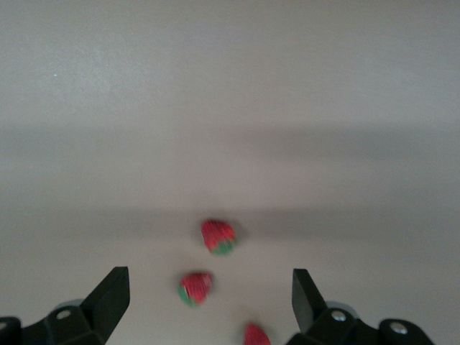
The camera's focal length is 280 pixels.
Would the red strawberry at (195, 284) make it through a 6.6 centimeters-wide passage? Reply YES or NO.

YES.

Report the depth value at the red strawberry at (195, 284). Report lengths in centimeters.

Roughly 29.1 centimeters.

